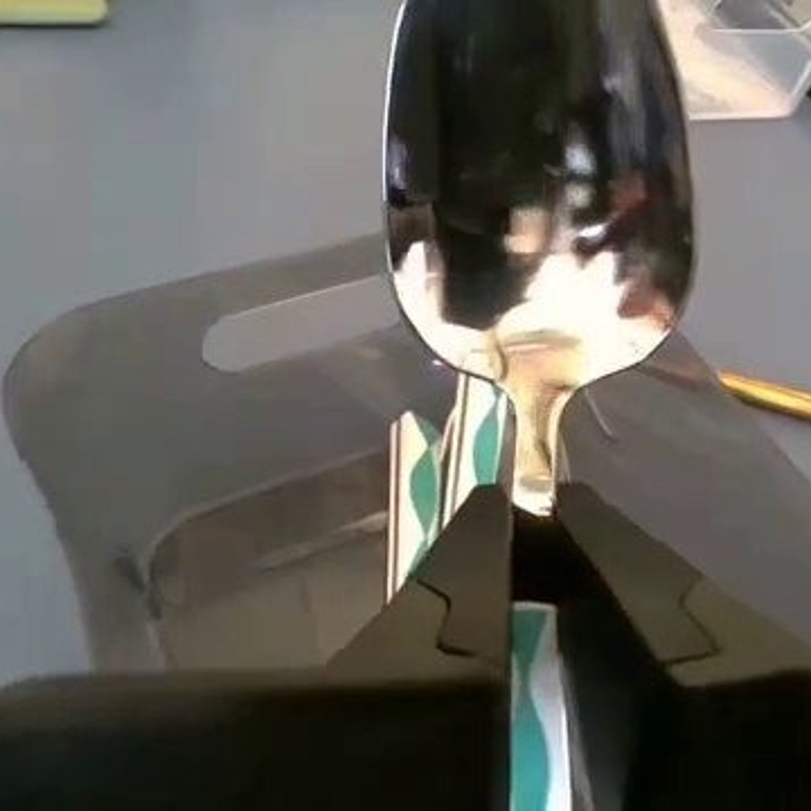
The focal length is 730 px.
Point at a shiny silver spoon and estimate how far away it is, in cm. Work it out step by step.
Position in the image: (535, 149)
Edges: (390, 256), (692, 256)
Size in the image = 692 - 390 = 302 px
True size: about 4.6 cm
Distance = focal length * true size / size in the image = 730 * 4.6 / 302 = 11.1 cm
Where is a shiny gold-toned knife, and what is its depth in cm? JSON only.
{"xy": [760, 393], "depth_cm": 26.6}
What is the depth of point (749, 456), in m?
0.252
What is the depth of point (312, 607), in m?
0.197
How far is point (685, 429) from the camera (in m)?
0.256
